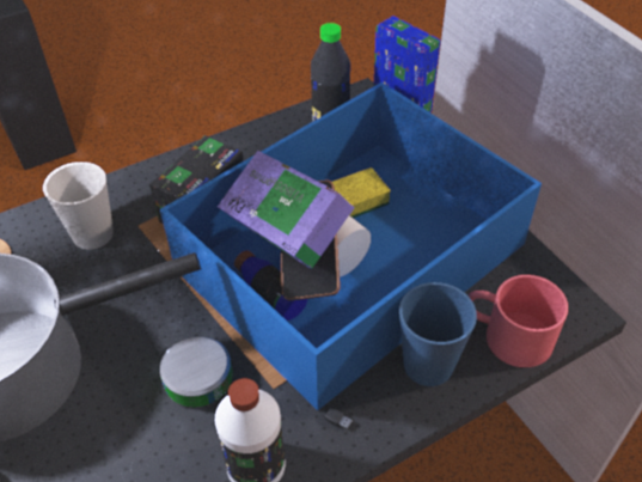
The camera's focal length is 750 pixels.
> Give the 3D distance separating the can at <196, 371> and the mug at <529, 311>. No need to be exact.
Around 44cm.
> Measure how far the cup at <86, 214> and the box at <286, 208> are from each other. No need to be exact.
Around 30cm.
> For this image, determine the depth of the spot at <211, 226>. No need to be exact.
The depth is 105cm.
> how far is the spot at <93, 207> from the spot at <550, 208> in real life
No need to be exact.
Roughly 77cm.
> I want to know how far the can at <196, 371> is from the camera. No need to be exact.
Its depth is about 90cm.
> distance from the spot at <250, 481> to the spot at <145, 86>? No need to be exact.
They're about 198cm apart.
